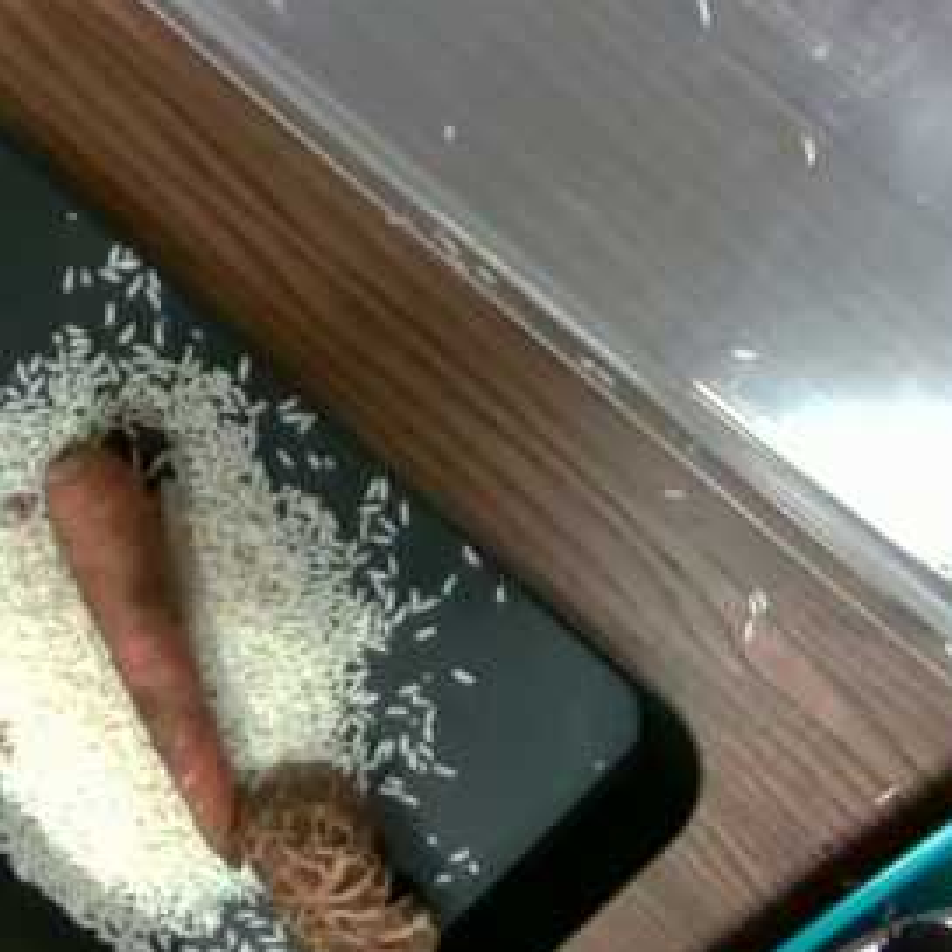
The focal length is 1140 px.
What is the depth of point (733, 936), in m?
0.32
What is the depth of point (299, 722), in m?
0.32
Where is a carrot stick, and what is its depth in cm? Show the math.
Position in the image: (106, 526)
Opposite edges: (74, 448), (237, 839)
Size in the image = √((237 - 74)² + (839 - 448)²) = 424 px
Real size ≈ 11.7 cm
Distance from the camera = focal length · real size / size in the image = 1140 · 11.7 / 424 = 31.5 cm
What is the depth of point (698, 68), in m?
0.27
